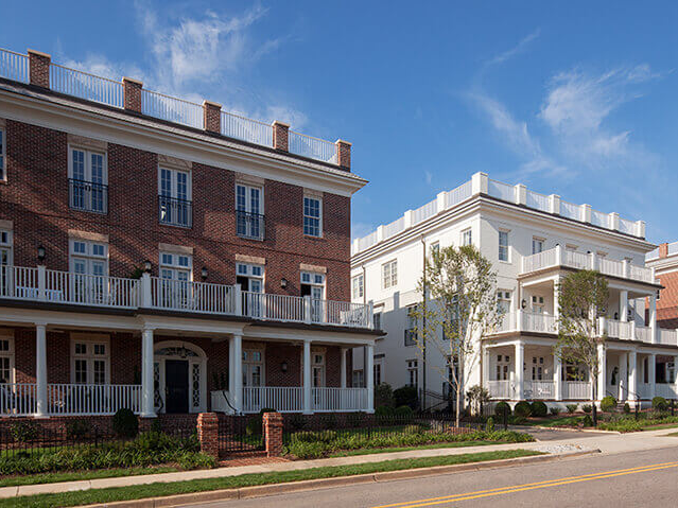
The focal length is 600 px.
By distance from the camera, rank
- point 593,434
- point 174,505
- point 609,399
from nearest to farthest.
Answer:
point 174,505 < point 593,434 < point 609,399

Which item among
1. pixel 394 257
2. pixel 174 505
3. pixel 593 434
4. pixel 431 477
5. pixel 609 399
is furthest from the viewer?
pixel 394 257

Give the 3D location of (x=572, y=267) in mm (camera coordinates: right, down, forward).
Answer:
(11647, 688, 29847)

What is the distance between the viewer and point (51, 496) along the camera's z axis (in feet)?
35.6

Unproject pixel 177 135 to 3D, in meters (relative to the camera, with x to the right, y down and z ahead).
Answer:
(-6.02, -4.44, 22.49)

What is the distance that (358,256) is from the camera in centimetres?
4046

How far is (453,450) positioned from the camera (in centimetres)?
1676

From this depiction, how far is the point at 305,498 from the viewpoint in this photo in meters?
11.0

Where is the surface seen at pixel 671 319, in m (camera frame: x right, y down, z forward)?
(22.76, 4.51, 40.92)

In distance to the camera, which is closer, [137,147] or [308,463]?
[308,463]

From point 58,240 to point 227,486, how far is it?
1225cm

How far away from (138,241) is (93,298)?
3.03m

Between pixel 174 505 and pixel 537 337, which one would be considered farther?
pixel 537 337

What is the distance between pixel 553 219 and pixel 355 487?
24.2 meters

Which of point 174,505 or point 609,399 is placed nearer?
point 174,505

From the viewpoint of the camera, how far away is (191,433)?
60.6 feet

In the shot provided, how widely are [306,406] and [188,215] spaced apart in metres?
8.52

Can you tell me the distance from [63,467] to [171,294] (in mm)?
7994

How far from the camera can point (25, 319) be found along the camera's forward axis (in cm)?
1812

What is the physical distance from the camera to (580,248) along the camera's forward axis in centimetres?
3445

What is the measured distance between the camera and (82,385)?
19.0 meters

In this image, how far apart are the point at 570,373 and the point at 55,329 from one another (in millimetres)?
25397

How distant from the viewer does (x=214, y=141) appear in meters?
23.4
